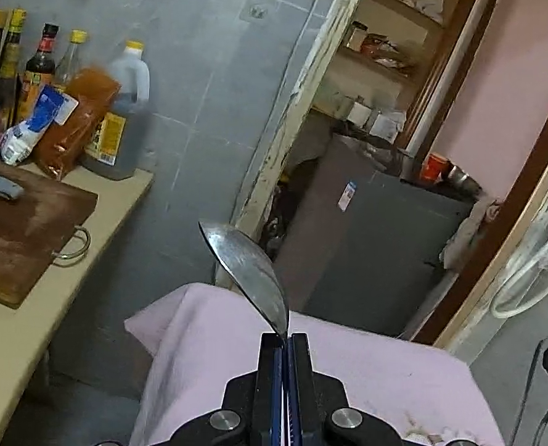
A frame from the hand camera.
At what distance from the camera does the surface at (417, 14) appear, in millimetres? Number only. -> 1778
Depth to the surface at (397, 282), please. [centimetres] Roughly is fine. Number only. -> 139
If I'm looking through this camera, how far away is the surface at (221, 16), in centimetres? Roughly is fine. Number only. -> 64
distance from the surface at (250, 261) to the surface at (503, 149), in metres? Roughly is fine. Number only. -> 1.51
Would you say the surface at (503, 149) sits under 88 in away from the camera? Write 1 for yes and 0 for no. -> 1
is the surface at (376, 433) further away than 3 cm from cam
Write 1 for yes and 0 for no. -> 1
